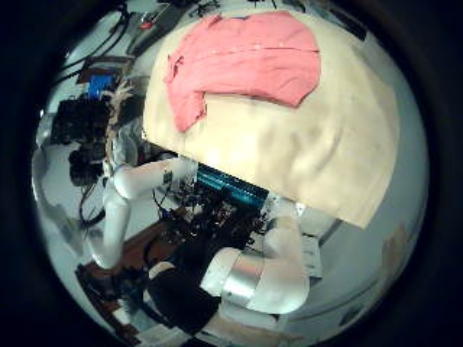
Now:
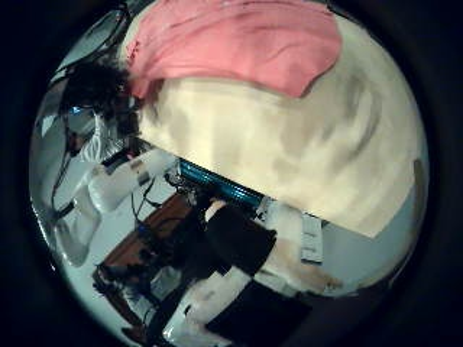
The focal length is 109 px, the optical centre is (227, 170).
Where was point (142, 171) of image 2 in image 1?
[168, 170]
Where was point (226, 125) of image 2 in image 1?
[244, 141]
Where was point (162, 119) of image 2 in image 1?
[193, 133]
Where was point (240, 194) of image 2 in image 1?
[247, 198]
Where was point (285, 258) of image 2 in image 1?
[289, 226]
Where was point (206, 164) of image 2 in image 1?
[225, 168]
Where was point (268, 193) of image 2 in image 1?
[271, 188]
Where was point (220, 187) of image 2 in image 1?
[230, 192]
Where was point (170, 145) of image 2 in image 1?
[195, 154]
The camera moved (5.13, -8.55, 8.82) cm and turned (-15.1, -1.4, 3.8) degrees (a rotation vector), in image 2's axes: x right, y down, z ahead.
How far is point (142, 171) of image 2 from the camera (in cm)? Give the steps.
Match in image 1: (168, 170)
Lens distortion: too large to triangulate
Estimated depth ≈ 28.6 cm
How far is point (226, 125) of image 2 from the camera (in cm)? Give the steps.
Match in image 1: (244, 141)
Lens distortion: small
With the camera's turn undone = (244, 141) rotated by (15.1, 1.4, -3.8) degrees = (246, 106)
Parallax in x = 246 - 226 = 20 px
Pixels from centre = 246 - 227 = 19 px
Depth = (focal length · move right - pixels from centre · move ahead) / parallax = (109 · 5.13 - 19 · 8.82) / 20 = (559.17 - 167.58) / 20 = 391.59 / 20 = 19.6 cm
